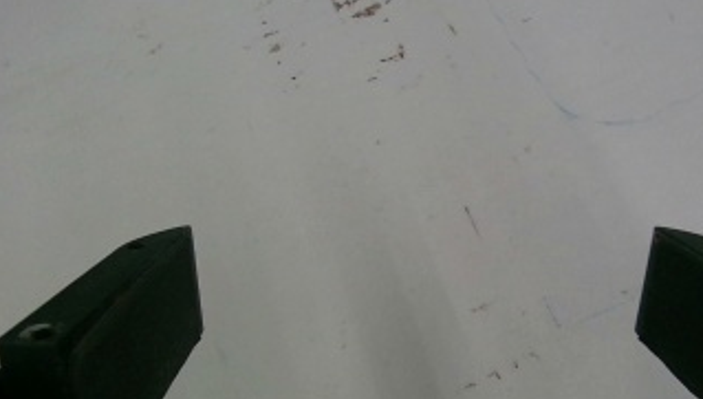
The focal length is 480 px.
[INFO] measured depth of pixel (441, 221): 8.6in.
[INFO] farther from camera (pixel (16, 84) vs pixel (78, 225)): Pixel (16, 84).
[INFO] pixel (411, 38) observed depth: 10.1in.
